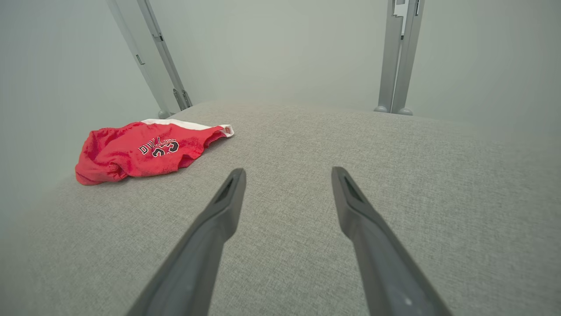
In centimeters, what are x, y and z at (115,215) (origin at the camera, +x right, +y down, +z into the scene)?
(-19.7, 6.9, 25.2)

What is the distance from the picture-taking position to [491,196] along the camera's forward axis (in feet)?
0.60

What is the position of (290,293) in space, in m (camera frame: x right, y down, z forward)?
(0.007, 0.097, 0.152)

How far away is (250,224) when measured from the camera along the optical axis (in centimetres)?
20.3

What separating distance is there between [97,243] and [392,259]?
0.29m

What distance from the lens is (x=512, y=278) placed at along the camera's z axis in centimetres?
13.2

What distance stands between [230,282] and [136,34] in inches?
44.09

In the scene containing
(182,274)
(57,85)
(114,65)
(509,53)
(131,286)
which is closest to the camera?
(182,274)

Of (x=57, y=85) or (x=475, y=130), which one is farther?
(x=57, y=85)

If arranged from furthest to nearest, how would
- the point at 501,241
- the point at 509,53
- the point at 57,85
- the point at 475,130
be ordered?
the point at 57,85 > the point at 509,53 > the point at 475,130 > the point at 501,241

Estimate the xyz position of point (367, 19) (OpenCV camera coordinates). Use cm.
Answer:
(21.8, -34.6, 53.4)

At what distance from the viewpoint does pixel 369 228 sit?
0.242ft

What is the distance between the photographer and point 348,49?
0.60 metres

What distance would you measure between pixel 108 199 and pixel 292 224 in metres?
0.25

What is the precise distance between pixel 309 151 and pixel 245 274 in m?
0.16

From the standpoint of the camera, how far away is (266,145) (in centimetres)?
30.8

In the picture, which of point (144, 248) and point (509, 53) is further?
point (509, 53)

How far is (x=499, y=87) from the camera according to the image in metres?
0.46

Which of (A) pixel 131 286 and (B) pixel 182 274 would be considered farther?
(A) pixel 131 286

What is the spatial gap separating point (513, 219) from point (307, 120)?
0.863ft

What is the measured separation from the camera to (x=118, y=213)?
255 mm

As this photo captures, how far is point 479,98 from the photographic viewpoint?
0.50 metres

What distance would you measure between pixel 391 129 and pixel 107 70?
0.87 meters
